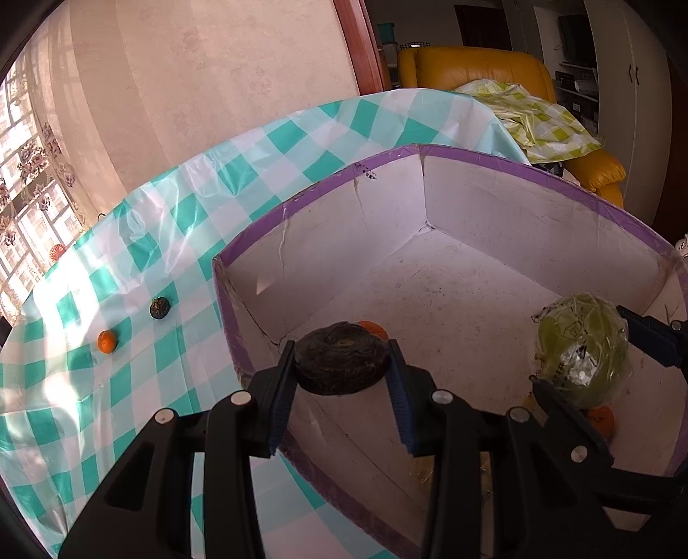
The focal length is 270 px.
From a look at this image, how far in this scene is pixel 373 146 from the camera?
1.155 ft

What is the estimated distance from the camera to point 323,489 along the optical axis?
0.229 ft

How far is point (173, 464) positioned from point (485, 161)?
29.1 cm

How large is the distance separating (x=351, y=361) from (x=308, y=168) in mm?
378

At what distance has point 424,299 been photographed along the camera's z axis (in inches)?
9.85

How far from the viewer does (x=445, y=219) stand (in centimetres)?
29.3

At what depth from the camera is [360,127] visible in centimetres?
36.6

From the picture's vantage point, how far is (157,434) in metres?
0.05

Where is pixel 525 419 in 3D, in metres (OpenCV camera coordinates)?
(0.056, 0.042, 0.058)

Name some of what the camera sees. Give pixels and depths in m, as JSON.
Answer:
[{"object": "purple-rimmed box", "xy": [508, 159], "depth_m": 0.188}, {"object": "dark fruit", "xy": [342, 359], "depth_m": 0.100}]

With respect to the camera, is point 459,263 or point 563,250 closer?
point 563,250

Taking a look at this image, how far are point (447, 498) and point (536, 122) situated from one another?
3.639 feet

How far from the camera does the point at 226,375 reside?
9.53 inches

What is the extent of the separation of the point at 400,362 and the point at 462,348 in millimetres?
136

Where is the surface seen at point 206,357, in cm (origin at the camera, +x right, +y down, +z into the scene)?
(-15.4, 8.5, 26.3)

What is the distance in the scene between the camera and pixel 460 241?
0.959 ft

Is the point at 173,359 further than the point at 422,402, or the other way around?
the point at 173,359

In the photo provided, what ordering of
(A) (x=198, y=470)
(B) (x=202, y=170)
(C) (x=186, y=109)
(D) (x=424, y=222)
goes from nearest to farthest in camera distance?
(A) (x=198, y=470) → (D) (x=424, y=222) → (B) (x=202, y=170) → (C) (x=186, y=109)
